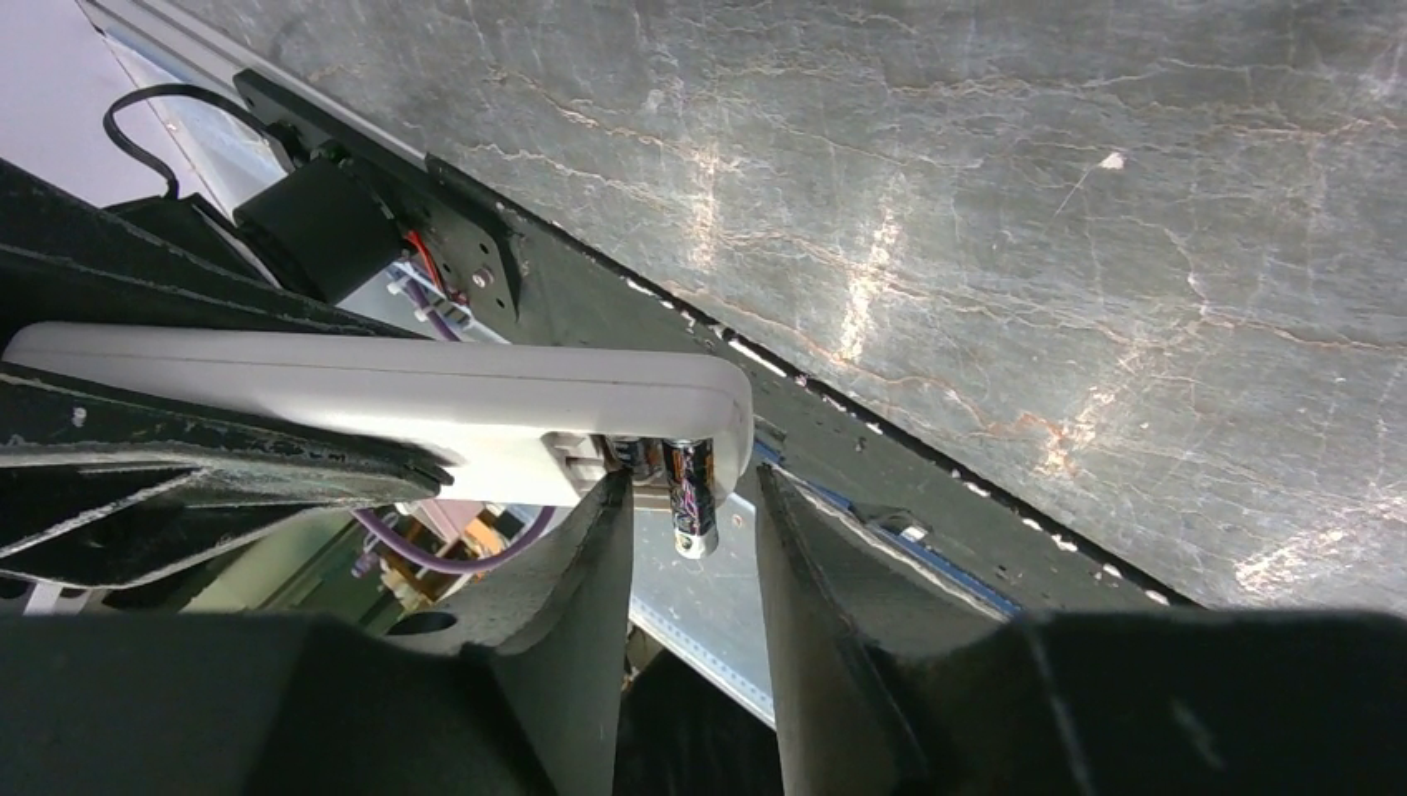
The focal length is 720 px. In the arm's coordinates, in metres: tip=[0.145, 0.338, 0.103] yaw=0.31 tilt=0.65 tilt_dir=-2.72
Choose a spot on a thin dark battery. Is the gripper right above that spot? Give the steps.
Thin dark battery: at (686, 451)
Spot straight below the gripper: (906, 234)
Gap right in the picture ≈ 0.006 m, after correcting for the viewing angle (in raw pixels, the point is left of the landing spot)
Gap up in the picture ≈ 0.029 m, after correcting for the viewing angle (in raw pixels, the point is below the landing spot)
Picture right, in the arm's axes = (cos(yaw), sin(yaw)) = (cos(0.31), sin(0.31)) = (0.952, 0.305)
Picture up, in the arm's axes = (-sin(yaw), cos(yaw)) = (-0.305, 0.952)
Move = gap right * picture right + gap up * picture up = 0.006 * (0.952, 0.305) + 0.029 * (-0.305, 0.952) = (-0.003, 0.029) m
New position = tip + move = (0.145, 0.338) + (-0.003, 0.029) = (0.142, 0.367) m
Length of the move = sqrt((-0.003)^2 + 0.029^2) = 0.029 m
Lined up (within 0.02 m)? 0.029 >= 0.02, so no
